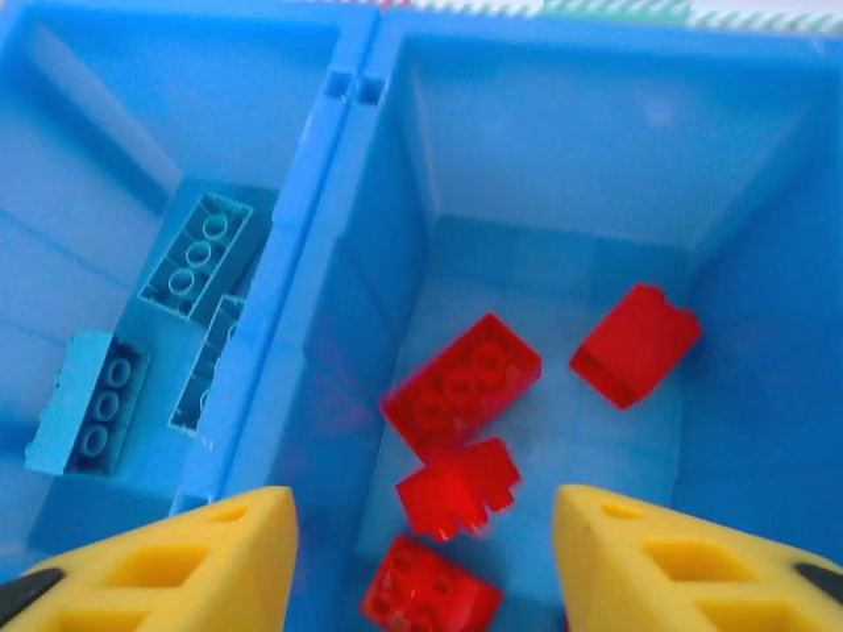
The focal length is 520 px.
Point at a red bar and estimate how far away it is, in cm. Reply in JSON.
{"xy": [484, 371], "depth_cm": 21.4}
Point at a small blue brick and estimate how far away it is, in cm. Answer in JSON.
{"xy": [86, 415], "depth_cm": 22.4}
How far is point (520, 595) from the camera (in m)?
0.207
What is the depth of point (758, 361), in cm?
16.6
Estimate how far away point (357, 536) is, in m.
0.219
